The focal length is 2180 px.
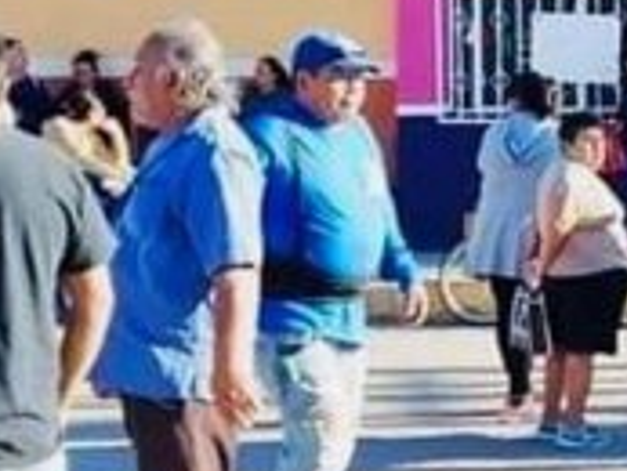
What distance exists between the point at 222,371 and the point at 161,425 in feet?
0.75

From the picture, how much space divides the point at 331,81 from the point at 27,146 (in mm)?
1994

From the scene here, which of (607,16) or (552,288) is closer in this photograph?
(552,288)

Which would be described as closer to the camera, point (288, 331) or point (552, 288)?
point (288, 331)

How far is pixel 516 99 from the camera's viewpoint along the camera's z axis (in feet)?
34.6

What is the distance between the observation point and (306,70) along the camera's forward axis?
6.78 meters

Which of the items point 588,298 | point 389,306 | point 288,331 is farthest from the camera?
point 389,306

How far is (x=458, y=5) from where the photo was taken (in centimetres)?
1779

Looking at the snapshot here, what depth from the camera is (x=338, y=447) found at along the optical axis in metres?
6.94

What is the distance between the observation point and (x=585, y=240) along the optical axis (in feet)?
31.4

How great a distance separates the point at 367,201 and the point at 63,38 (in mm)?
12012

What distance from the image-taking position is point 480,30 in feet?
58.3

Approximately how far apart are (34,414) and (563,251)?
4.94 metres

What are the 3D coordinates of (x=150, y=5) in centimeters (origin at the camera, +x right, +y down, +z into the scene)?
(-136, -193, 1850)

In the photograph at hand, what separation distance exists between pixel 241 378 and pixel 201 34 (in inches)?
37.2

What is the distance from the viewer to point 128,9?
729 inches

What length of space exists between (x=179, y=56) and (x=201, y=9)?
1260cm

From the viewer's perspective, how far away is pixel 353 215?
6.83 m

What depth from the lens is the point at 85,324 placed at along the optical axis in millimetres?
5048

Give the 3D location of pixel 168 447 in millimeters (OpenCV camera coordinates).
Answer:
(-378, 560, 5924)

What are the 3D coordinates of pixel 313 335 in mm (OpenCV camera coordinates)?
(2, 308, 6855)

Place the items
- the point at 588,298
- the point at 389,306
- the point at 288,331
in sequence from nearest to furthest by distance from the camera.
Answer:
the point at 288,331, the point at 588,298, the point at 389,306

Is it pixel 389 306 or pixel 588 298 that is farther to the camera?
pixel 389 306
